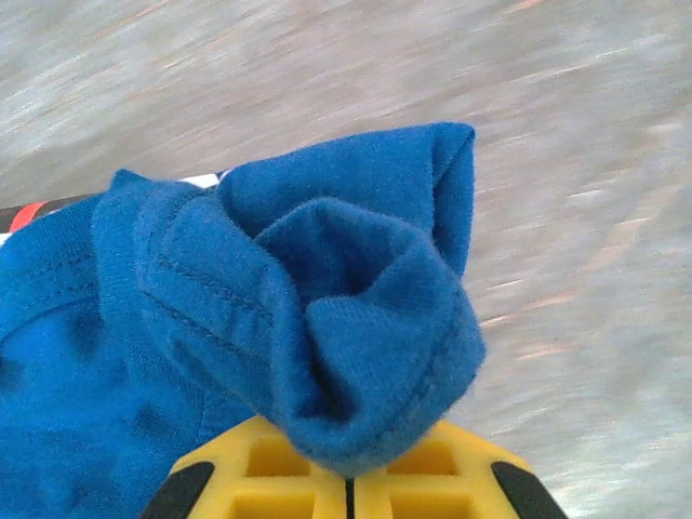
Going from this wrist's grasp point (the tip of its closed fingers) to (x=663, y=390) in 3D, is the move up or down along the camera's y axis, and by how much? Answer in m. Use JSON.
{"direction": "down", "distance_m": 0.019}

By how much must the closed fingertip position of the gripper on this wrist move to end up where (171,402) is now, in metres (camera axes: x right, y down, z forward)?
(-0.054, 0.009, 0.032)

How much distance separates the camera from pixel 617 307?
0.167 m

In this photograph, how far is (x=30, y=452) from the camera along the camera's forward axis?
13.2 centimetres

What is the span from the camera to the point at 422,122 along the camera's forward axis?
0.523ft

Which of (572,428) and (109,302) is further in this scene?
(572,428)

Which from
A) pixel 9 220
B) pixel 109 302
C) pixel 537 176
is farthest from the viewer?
pixel 537 176

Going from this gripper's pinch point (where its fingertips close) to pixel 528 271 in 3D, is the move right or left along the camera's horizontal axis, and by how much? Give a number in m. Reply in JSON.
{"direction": "right", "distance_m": 0.069}

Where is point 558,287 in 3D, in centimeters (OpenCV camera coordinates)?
(8.1, 1.2, 16.5)

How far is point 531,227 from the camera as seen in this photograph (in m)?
0.164

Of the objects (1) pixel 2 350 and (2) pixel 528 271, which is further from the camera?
(2) pixel 528 271

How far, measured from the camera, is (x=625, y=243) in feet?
0.549

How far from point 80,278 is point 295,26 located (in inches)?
4.47

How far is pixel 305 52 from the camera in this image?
0.510 ft

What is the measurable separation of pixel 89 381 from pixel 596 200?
0.627 ft

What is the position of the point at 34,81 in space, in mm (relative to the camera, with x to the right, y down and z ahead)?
(-111, -61, 146)

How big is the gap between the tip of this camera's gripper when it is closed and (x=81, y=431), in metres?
0.095

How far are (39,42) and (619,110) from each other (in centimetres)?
21.8

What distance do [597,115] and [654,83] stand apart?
0.092 ft

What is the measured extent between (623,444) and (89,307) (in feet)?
0.660

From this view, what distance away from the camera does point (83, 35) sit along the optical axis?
5.83 inches

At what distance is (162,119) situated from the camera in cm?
15.0

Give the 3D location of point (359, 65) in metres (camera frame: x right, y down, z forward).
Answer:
(0.003, -0.071, 0.157)

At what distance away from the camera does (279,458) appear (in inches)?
2.82

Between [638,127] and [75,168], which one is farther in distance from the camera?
[638,127]

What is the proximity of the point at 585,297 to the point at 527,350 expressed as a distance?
3.2 cm

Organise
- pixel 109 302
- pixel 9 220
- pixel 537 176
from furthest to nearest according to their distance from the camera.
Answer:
pixel 537 176, pixel 9 220, pixel 109 302
